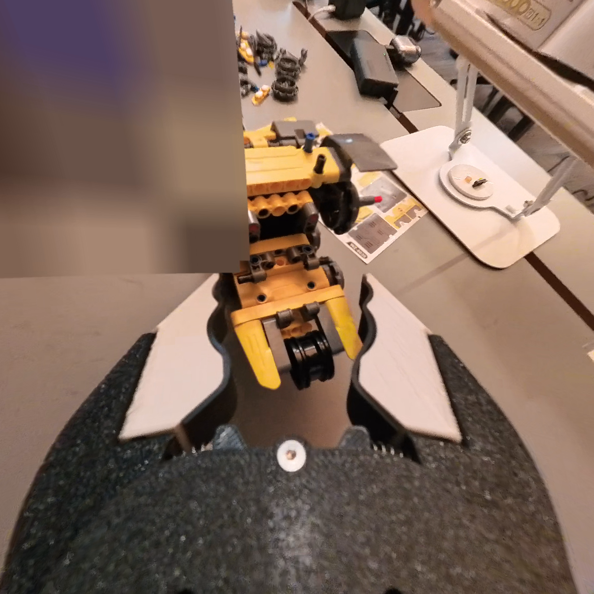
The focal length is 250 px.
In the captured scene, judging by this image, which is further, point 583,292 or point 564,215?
point 564,215

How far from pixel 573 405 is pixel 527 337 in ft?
0.214

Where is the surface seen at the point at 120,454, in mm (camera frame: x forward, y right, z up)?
(56, -39, -35)

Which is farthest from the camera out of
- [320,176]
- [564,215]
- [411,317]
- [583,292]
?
[564,215]

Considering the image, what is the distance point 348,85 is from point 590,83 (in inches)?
13.26

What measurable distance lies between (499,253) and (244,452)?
0.353 metres

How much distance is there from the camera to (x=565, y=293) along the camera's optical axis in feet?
0.929

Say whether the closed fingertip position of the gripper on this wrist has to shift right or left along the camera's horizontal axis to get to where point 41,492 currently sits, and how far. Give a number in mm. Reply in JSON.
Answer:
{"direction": "left", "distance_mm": 51}

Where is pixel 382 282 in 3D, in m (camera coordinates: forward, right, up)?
(0.254, 0.087, 0.014)

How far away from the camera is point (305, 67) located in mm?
410

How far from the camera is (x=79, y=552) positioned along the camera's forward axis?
0.131 ft

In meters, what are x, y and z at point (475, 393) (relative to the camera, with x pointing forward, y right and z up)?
(0.069, 0.050, -0.027)

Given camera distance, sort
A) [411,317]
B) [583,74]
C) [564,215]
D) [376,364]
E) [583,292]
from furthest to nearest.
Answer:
[564,215], [583,292], [583,74], [411,317], [376,364]

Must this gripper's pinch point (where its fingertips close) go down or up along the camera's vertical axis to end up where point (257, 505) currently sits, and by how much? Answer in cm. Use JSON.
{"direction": "down", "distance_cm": 5.2}

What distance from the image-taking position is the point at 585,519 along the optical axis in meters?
0.186

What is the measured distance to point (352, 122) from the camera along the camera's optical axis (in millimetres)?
366

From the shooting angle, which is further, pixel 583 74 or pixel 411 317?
pixel 583 74

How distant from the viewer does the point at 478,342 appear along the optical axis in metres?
0.240

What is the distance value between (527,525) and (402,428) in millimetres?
25

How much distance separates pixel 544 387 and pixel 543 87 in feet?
0.793

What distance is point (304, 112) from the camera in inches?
14.12

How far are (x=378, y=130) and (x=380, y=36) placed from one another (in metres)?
0.325

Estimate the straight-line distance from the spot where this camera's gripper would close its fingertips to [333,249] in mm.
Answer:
121

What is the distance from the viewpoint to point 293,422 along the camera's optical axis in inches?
7.37

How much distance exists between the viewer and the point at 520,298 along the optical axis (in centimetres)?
27.1

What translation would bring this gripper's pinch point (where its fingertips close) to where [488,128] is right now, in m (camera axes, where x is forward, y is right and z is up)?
(0.263, 0.319, 0.267)

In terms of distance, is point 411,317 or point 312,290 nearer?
point 411,317
